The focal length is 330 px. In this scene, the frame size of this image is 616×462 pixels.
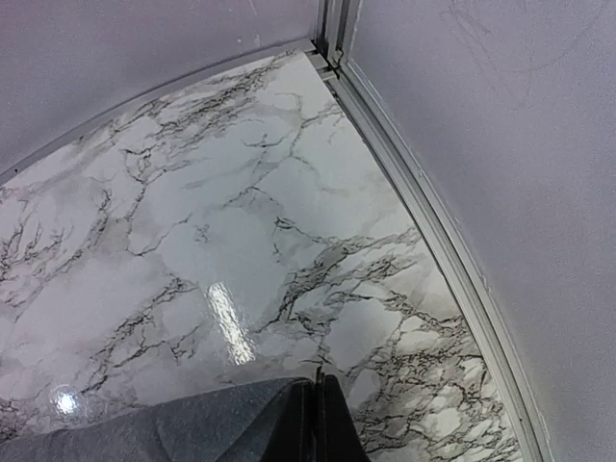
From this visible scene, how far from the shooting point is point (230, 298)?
0.224 metres

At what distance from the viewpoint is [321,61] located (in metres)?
0.313

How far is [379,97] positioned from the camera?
316 mm

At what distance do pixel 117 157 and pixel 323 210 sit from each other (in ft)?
0.610

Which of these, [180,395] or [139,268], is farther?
[139,268]

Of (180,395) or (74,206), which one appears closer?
(180,395)

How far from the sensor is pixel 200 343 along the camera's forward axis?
0.213 metres

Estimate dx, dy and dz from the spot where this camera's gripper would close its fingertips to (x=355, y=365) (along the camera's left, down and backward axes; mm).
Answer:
(-37, 42, -118)

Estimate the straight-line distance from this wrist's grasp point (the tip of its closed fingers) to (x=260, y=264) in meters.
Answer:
0.145

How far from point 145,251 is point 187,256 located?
0.113ft

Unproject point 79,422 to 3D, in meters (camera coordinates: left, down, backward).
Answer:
(0.171, 0.150, -0.187)

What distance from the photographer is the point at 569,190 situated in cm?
15.5

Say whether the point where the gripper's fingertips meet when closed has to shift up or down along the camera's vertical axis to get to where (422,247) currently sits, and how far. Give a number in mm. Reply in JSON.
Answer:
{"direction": "up", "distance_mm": 37}

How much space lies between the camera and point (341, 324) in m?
0.220

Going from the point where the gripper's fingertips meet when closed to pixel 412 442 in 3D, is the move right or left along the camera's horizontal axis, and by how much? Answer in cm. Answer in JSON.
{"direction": "right", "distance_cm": 7.9}

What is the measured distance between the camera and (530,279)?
208mm

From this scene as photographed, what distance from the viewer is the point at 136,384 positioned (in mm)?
201

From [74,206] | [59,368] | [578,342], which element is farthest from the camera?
[74,206]

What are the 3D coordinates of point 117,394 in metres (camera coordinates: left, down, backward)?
(0.134, 0.122, -0.197)

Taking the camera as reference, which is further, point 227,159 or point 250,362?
point 227,159

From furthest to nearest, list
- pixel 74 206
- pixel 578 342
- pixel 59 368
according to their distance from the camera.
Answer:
pixel 74 206 > pixel 59 368 > pixel 578 342

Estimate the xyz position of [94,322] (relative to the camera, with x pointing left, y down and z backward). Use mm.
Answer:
(157, 72, -214)

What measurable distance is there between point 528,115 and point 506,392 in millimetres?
204

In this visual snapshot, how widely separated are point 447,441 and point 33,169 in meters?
0.437

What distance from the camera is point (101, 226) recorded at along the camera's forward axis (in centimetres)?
23.8

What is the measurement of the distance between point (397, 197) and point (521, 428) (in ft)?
0.725

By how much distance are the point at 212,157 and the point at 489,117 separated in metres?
0.215
